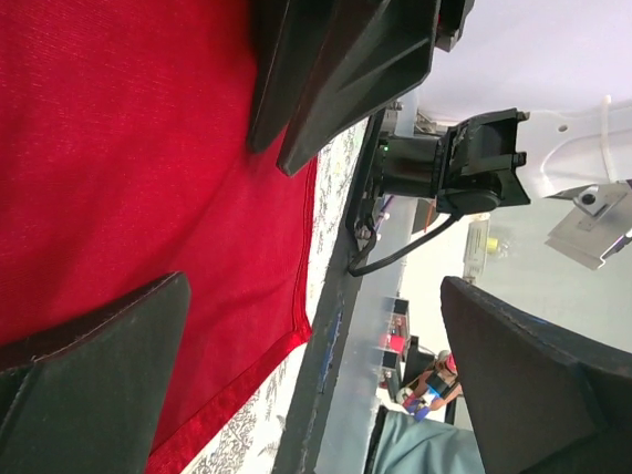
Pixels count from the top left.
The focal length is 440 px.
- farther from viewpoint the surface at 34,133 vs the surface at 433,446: the surface at 433,446
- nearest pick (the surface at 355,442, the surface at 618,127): the surface at 618,127
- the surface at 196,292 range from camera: 16.6 cm
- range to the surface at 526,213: 286.3 cm
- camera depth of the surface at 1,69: 8.5 cm
